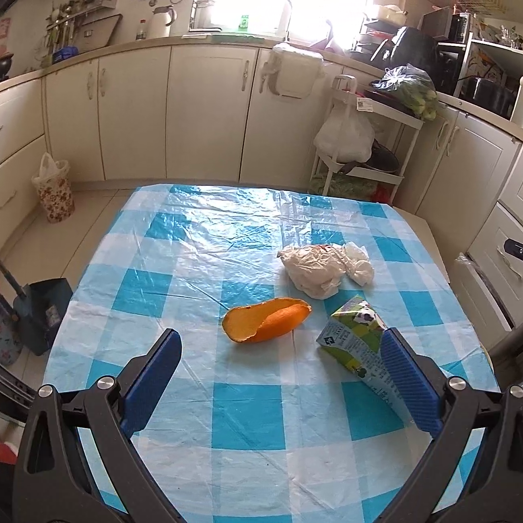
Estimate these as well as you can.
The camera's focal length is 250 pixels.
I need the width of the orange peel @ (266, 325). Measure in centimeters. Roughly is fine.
3 cm

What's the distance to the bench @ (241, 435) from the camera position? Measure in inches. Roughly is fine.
6 in

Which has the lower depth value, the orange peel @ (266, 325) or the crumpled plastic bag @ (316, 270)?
The orange peel

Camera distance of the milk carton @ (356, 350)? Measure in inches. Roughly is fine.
8 in

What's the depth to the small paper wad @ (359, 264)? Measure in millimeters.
295 mm

